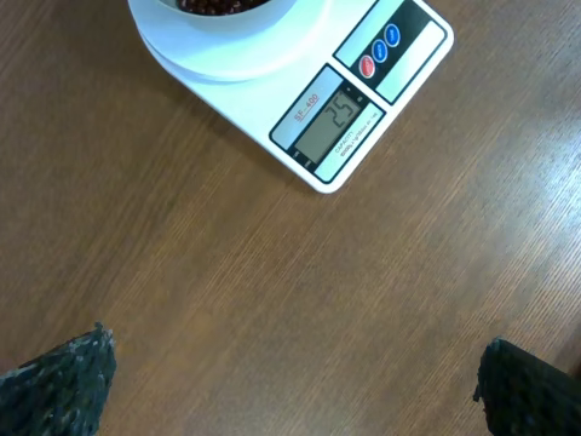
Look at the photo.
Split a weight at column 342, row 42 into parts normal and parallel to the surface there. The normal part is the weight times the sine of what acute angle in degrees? 83
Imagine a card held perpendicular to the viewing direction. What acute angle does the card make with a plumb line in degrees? 85
